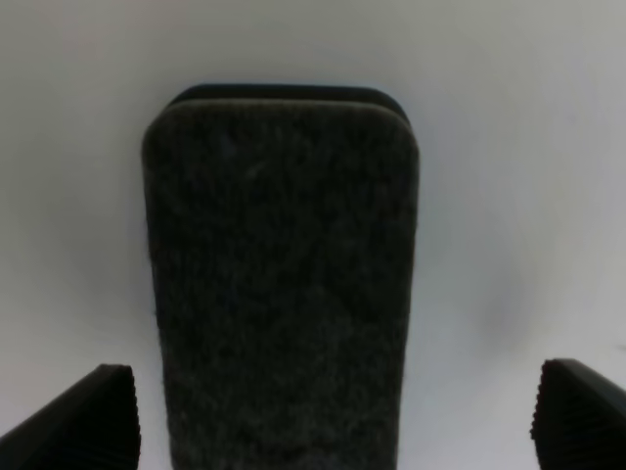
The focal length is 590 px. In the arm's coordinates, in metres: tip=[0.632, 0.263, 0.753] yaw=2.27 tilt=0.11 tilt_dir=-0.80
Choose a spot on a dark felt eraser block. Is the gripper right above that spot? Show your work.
Dark felt eraser block: pixel (278, 283)
Going straight down, the gripper lands at: (334, 382)
Offset right in the image: about -0.009 m
Offset up in the image: about 0.026 m
Image right, in the arm's axes = (cos(yaw), sin(yaw)) = (cos(2.27), sin(2.27)) = (-0.644, 0.765)
Image up, in the arm's axes = (-sin(yaw), cos(yaw)) = (-0.765, -0.644)
Move = offset right * image right + offset up * image up = -0.009 * (-0.644, 0.765) + 0.026 * (-0.765, -0.644) = (-0.014, -0.024) m
Goal = tip + move = (0.632, 0.263) + (-0.014, -0.024) = (0.618, 0.239) m
Length of the move = sqrt((-0.014)^2 + (-0.024)^2) = 0.028 m
Lined up (within 0.02 m)? 0.028 >= 0.02, so no
